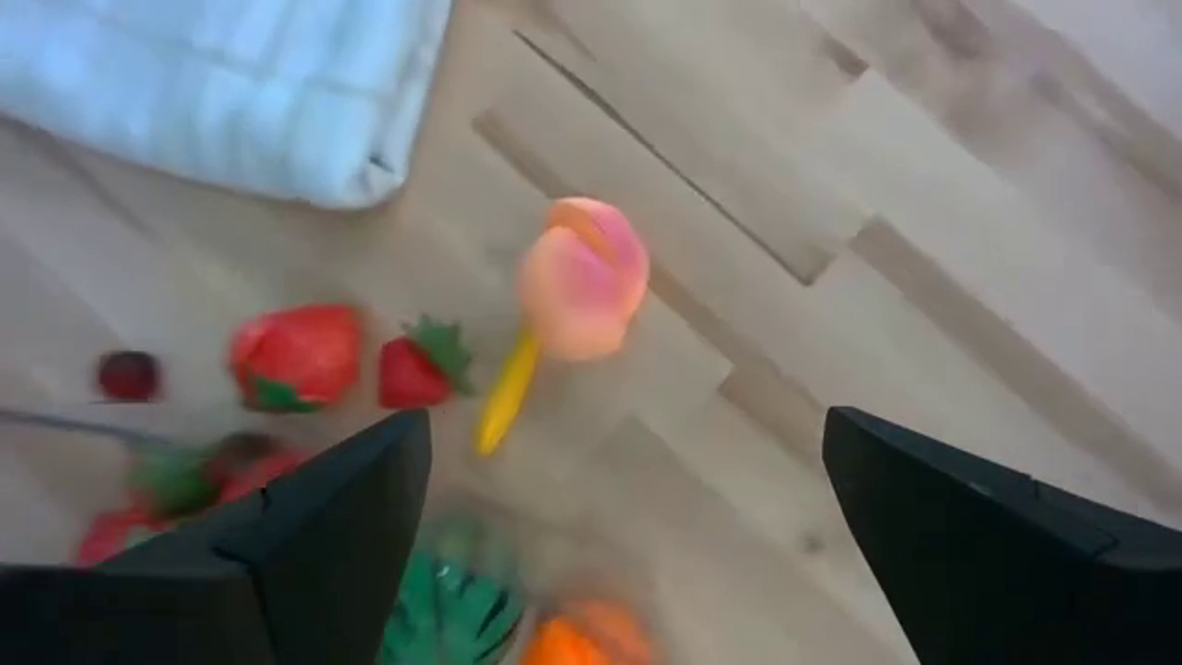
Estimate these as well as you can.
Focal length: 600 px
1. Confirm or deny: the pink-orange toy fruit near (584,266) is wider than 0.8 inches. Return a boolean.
true
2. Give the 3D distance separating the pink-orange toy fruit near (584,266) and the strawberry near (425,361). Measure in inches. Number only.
3.0
